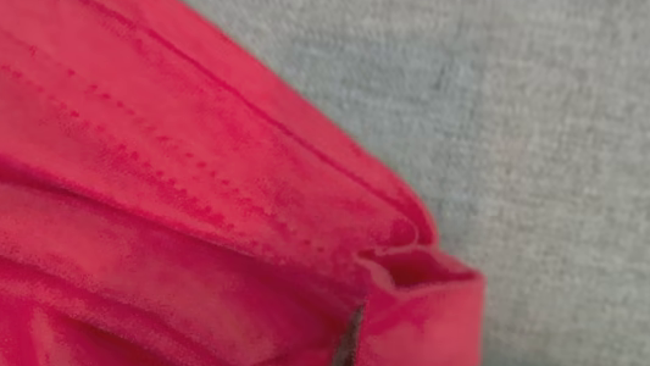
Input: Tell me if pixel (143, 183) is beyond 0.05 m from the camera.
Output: Yes.
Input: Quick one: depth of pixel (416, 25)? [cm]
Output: 8.8 cm.
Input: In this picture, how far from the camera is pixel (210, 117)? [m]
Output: 0.090 m.
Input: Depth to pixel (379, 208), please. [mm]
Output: 86 mm.
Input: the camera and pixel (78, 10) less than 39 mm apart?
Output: No.
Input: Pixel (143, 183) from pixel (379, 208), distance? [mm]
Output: 35 mm.
